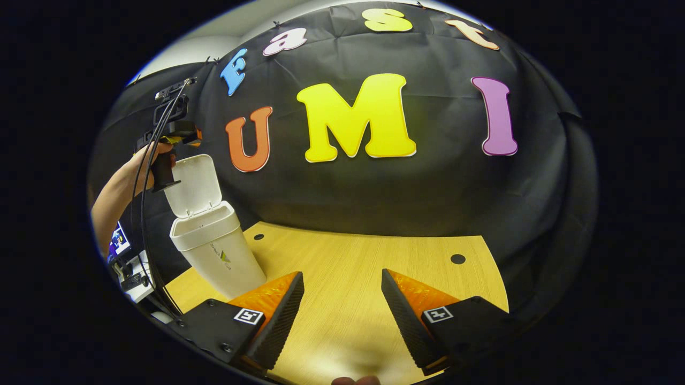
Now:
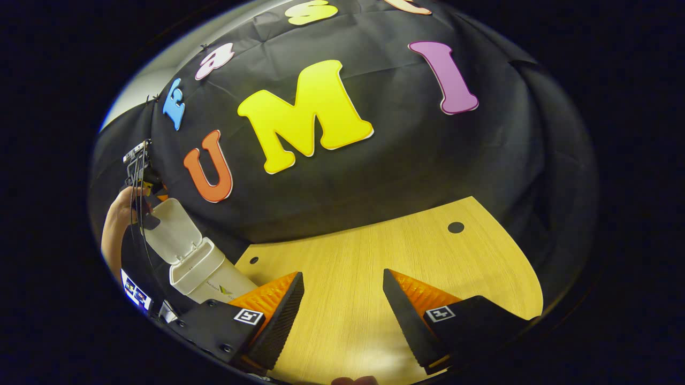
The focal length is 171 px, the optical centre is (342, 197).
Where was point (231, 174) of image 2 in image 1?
[270, 150]
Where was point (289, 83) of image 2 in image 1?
[353, 84]
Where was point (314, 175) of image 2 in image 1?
[349, 175]
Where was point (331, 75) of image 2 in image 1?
[394, 88]
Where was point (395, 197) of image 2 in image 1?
[414, 216]
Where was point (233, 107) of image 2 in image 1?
[293, 91]
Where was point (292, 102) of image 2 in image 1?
[351, 104]
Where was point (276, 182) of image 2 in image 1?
[311, 171]
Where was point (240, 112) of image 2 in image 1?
[298, 97]
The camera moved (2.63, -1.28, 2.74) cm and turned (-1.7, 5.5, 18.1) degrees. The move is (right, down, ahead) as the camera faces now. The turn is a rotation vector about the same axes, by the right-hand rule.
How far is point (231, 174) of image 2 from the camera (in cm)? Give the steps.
Same point in image 1: (270, 150)
Lens distortion: too large to triangulate
Depth: about 52.4 cm
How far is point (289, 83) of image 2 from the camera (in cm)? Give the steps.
Same point in image 1: (353, 84)
Lens distortion: too large to triangulate
Depth: about 37.5 cm
